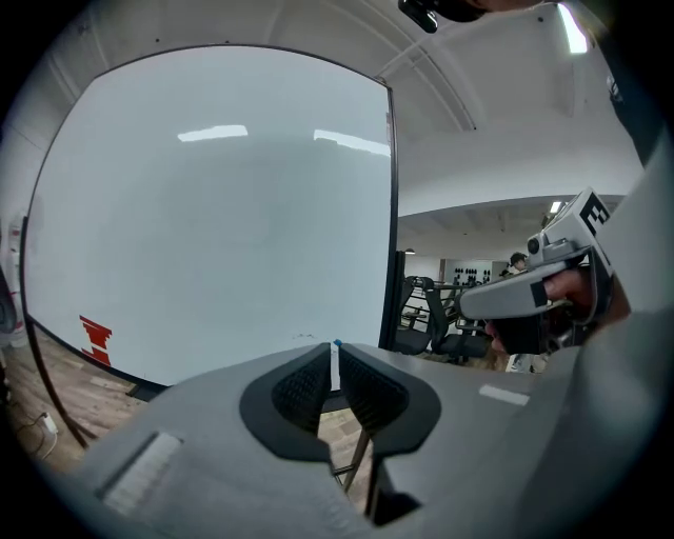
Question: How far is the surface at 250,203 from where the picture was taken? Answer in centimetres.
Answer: approximately 23.5cm

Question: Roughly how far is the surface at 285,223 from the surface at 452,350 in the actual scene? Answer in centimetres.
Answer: approximately 189.1cm

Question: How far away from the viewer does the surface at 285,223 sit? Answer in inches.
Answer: approximately 10.2in

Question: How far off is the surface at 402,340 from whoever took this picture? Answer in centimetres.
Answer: approximately 140.5cm

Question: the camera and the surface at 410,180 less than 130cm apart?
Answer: nope

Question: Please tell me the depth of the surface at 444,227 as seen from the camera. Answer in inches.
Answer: approximately 178.4in

